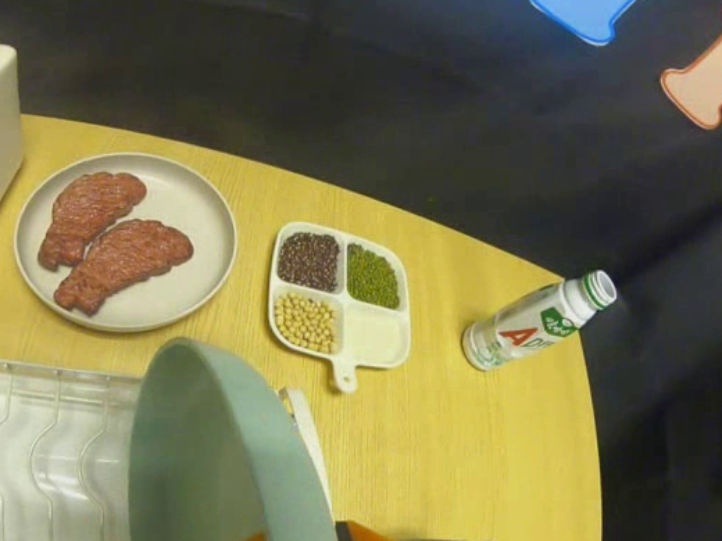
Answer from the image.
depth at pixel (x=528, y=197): 71cm
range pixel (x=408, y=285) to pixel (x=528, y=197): 33cm
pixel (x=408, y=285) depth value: 52cm
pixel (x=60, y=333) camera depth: 30cm
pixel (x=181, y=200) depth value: 42cm
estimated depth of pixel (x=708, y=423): 66cm
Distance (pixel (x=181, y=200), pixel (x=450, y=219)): 46cm
